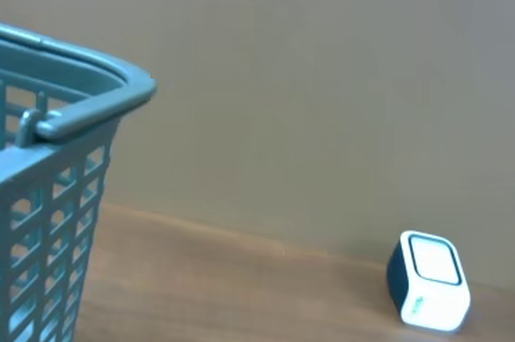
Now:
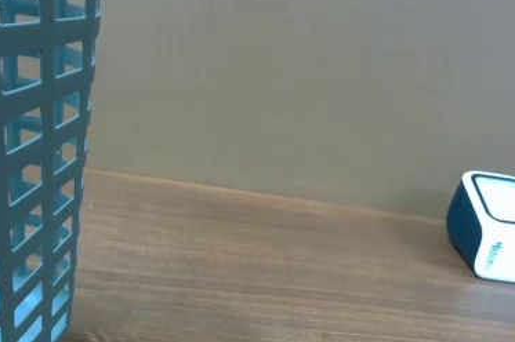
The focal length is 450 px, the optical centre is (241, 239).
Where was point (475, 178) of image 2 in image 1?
[411, 238]
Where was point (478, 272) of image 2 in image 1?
[404, 319]
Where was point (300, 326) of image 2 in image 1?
out of view
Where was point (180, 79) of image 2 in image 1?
[168, 132]
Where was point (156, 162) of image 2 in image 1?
[142, 198]
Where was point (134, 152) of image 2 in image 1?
[124, 189]
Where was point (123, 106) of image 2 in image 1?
[117, 150]
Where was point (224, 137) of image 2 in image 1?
[203, 183]
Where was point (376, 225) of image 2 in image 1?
[327, 269]
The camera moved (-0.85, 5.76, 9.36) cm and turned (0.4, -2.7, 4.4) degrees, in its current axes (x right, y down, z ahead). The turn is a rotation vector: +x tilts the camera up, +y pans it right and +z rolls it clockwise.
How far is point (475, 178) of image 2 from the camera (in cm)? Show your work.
Match in image 1: (411, 238)
Lens distortion: small
Without the rotation = (411, 238) rotated by (-0.4, 2.7, -4.4) degrees = (435, 227)
Shift in y = 227 − 178 = 49 px
Pixels from centre = 227 − 239 = -12 px
Depth = (focal length × move down − pixels from centre × move ahead) / shift = (450 × 5.76 − (-12) × 9.36) / 49 = (2592 − (-112.32)) / 49 = 2704.32 / 49 = 55.2 cm
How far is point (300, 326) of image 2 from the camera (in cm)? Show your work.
Match in image 1: out of view, so can't triangulate
Estimated depth ≈ 39.1 cm
